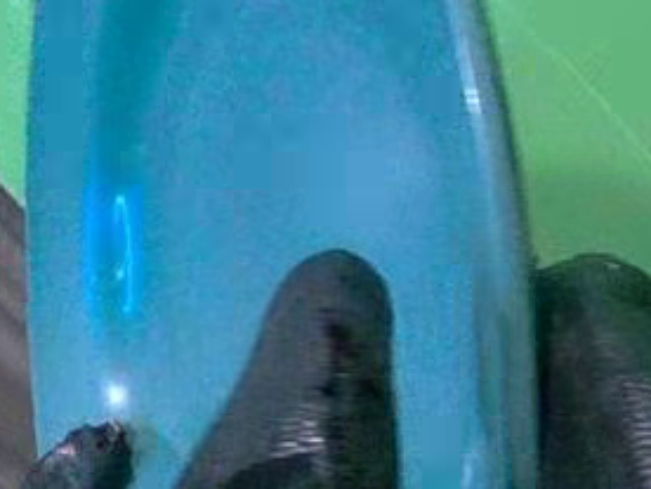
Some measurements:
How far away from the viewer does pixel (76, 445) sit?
25.7 centimetres

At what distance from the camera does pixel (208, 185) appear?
20.3 centimetres

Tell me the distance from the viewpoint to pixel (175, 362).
24.0 centimetres

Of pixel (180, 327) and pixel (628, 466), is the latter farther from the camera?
no

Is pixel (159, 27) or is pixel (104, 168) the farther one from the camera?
pixel (104, 168)

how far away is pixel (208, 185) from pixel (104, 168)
5.2 centimetres

